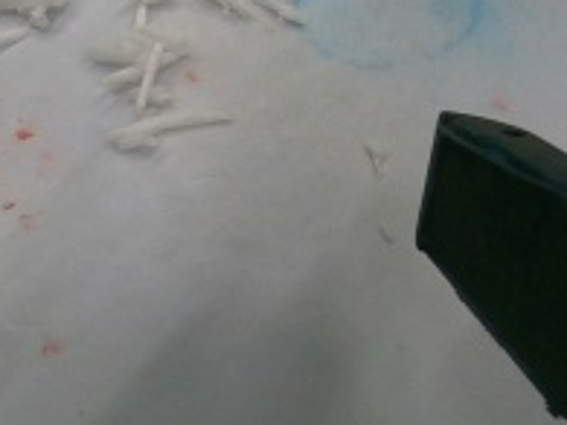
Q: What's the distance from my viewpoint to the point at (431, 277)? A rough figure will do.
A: about 131 millimetres
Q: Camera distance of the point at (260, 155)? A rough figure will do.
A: about 146 millimetres
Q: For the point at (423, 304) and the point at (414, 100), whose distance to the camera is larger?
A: the point at (414, 100)
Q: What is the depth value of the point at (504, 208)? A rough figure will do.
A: about 89 millimetres
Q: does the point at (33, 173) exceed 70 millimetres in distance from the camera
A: yes
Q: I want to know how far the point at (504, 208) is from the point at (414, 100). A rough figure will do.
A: about 67 millimetres
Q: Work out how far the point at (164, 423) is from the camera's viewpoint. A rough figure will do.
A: about 119 millimetres
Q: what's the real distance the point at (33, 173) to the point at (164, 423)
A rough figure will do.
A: about 69 millimetres
